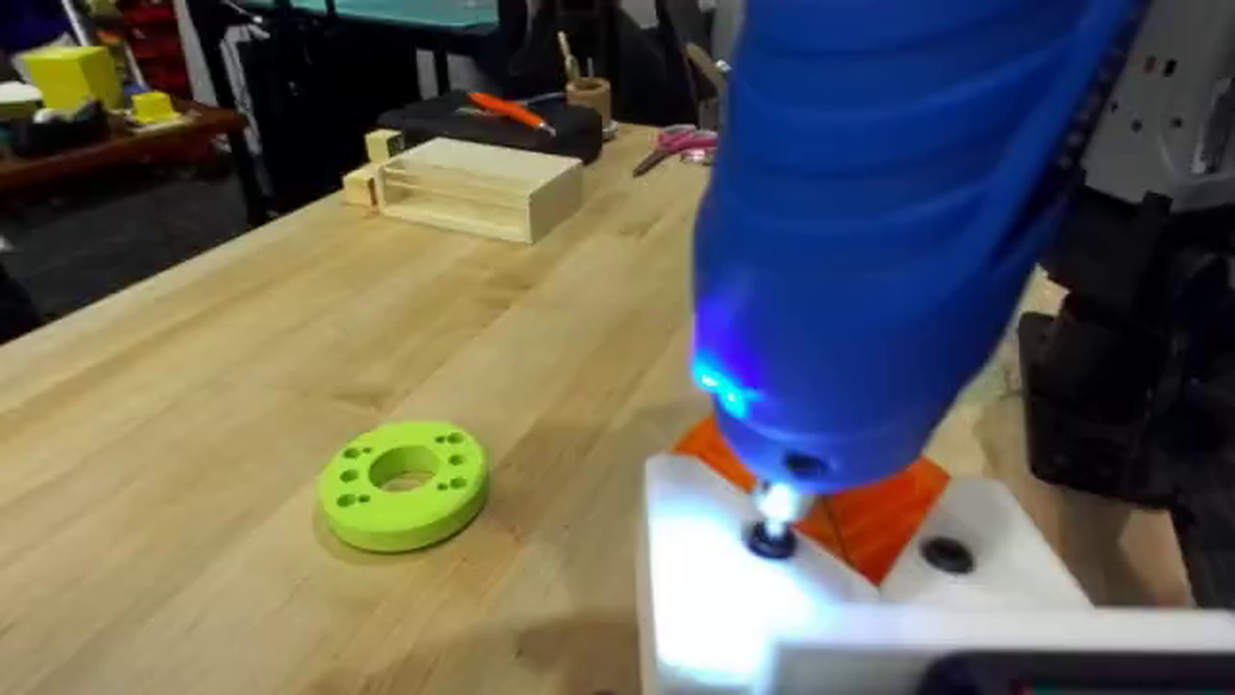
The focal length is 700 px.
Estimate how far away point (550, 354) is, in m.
0.520
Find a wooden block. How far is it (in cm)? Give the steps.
Location: (491, 192)
Edges: (379, 175), (580, 205)
Apparent size = sqrt((580 - 379)**2 + (205 - 175)**2) = 203 px
True size ~ 21.1 cm
Depth = focal length * true size / apparent size = 700 * 21.1 / 203 = 72.8 cm
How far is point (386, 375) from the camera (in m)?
0.495
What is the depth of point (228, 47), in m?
2.416
